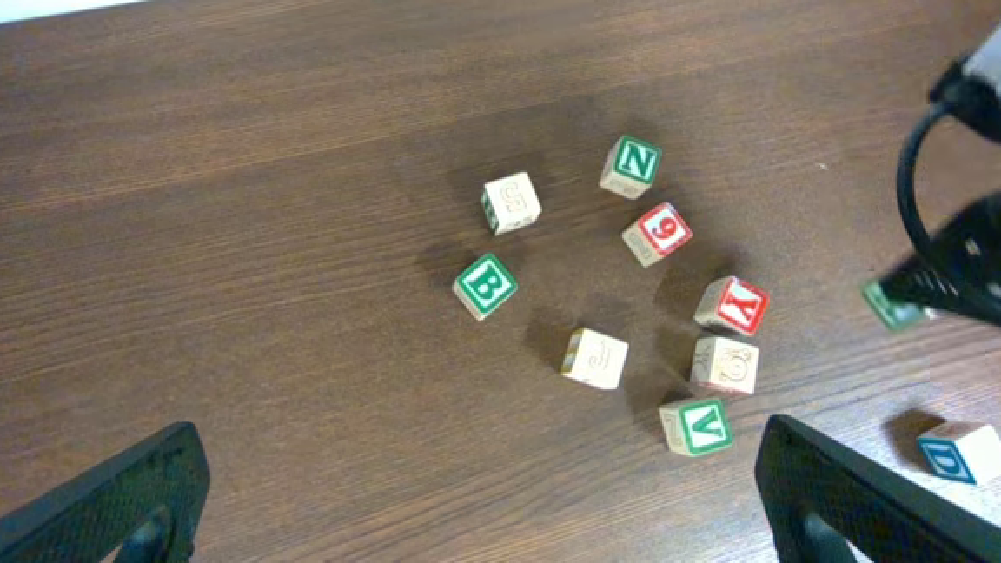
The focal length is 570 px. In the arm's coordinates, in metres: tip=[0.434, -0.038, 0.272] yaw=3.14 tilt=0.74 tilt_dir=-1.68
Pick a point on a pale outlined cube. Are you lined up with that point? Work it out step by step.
Pale outlined cube: pixel (961, 447)
Spot straight below the gripper: (445, 420)
Gap right in the picture ~ 0.338 m
Gap up in the picture ~ -0.017 m
Picture right, in the arm's axes = (cos(yaw), sin(yaw)) = (cos(3.14), sin(3.14)) = (-1.000, 0.002)
Picture up, in the arm's axes = (-sin(yaw), cos(yaw)) = (-0.002, -1.000)
Move = gap right * picture right + gap up * picture up = 0.338 * (-1.000, 0.002) + (-0.017) * (-0.002, -1.000) = (-0.338, 0.018) m
Target = tip + move = (0.434, -0.038) + (-0.338, 0.018) = (0.096, -0.020) m
Distance to move = sqrt((-0.338)**2 + 0.018**2) = 0.338 m
Lined up (within 0.02 m)? 0.338 >= 0.02, so no
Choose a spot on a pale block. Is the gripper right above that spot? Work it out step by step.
Pale block: pixel (598, 351)
Spot straight below the gripper: (445, 420)
Gap right in the picture ~ 0.096 m
Gap up in the picture ~ 0.042 m
Picture right, in the arm's axes = (cos(yaw), sin(yaw)) = (cos(3.14), sin(3.14)) = (-1.000, 0.002)
Picture up, in the arm's axes = (-sin(yaw), cos(yaw)) = (-0.002, -1.000)
Move = gap right * picture right + gap up * picture up = 0.096 * (-1.000, 0.002) + 0.042 * (-0.002, -1.000) = (-0.096, -0.042) m
Target = tip + move = (0.434, -0.038) + (-0.096, -0.042) = (0.338, -0.080) m
Distance to move = sqrt((-0.096)**2 + (-0.042)**2) = 0.105 m
Lined up (within 0.02 m)? 0.105 >= 0.02, so no
